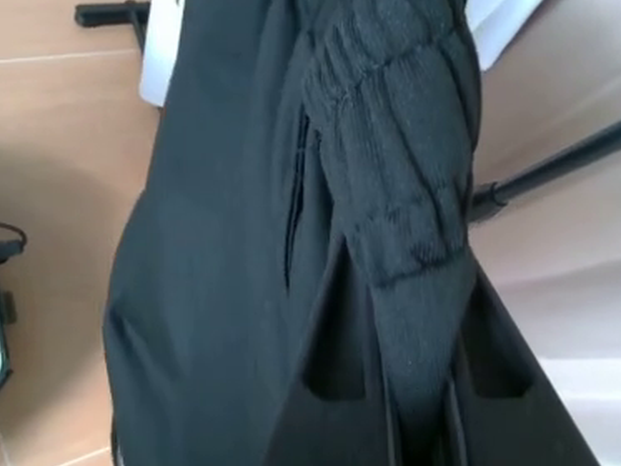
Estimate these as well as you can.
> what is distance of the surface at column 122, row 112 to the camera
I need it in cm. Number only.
121.8
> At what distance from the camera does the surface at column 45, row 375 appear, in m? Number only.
1.043
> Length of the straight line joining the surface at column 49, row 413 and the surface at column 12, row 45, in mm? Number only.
755
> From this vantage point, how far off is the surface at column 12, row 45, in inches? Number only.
46.4
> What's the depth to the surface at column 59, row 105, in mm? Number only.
1178
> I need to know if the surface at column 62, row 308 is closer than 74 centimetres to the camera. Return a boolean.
False
